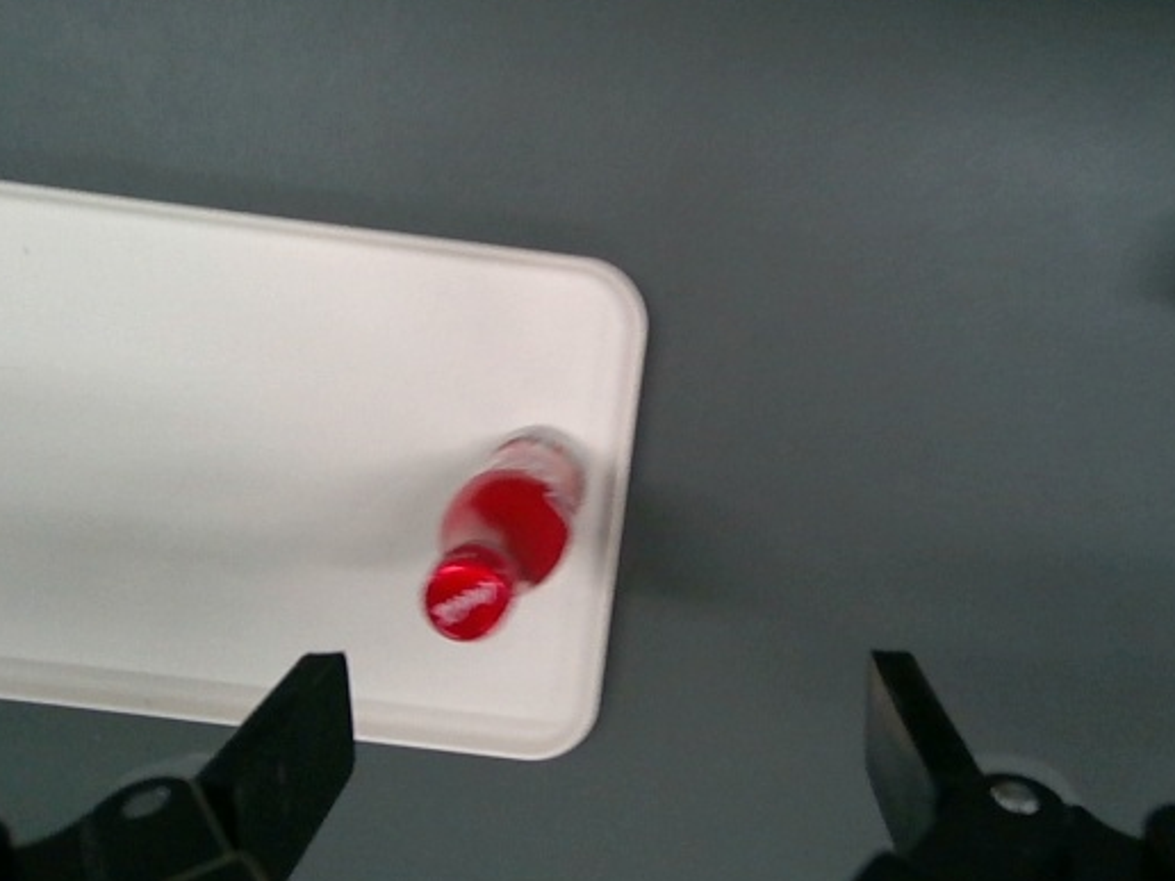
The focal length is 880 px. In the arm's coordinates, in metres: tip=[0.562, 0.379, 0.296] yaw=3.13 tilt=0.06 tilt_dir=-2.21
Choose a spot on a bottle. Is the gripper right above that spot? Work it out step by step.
Bottle: pixel (504, 531)
Spot straight below the gripper: (620, 425)
Gap right in the picture: about -0.040 m
Gap up in the picture: about -0.017 m
Picture right, in the arm's axes = (cos(yaw), sin(yaw)) = (cos(3.13), sin(3.13)) = (-1.000, 0.012)
Picture up, in the arm's axes = (-sin(yaw), cos(yaw)) = (-0.012, -1.000)
Move = gap right * picture right + gap up * picture up = -0.040 * (-1.000, 0.012) + (-0.017) * (-0.012, -1.000) = (0.040, 0.017) m
Goal = tip + move = (0.562, 0.379) + (0.040, 0.017) = (0.602, 0.396) m
Length of the move = sqrt(0.040^2 + 0.017^2) = 0.043 m
Lined up (within 0.02 m)? 0.043 >= 0.02, so no
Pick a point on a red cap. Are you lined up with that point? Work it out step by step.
Red cap: pixel (470, 588)
Spot straight below the gripper: (620, 425)
Gap right in the picture: about -0.046 m
Gap up in the picture: about -0.025 m
Picture right, in the arm's axes = (cos(yaw), sin(yaw)) = (cos(3.13), sin(3.13)) = (-1.000, 0.012)
Picture up, in the arm's axes = (-sin(yaw), cos(yaw)) = (-0.012, -1.000)
Move = gap right * picture right + gap up * picture up = -0.046 * (-1.000, 0.012) + (-0.025) * (-0.012, -1.000) = (0.046, 0.024) m
Goal = tip + move = (0.562, 0.379) + (0.046, 0.024) = (0.608, 0.403) m
Length of the move = sqrt(0.046^2 + 0.024^2) = 0.052 m
Lined up (within 0.02 m)? 0.052 >= 0.02, so no
